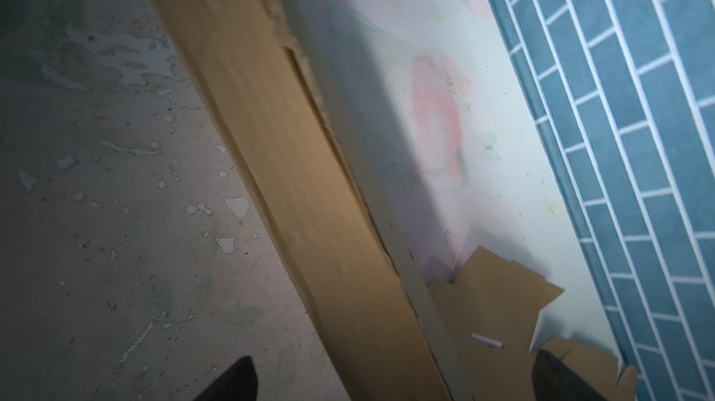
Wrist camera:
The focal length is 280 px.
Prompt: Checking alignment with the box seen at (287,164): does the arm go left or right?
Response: left

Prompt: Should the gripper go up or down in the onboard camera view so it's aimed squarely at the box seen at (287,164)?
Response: up

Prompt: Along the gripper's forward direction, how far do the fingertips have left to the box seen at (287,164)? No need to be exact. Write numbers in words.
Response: sixty-seven millimetres

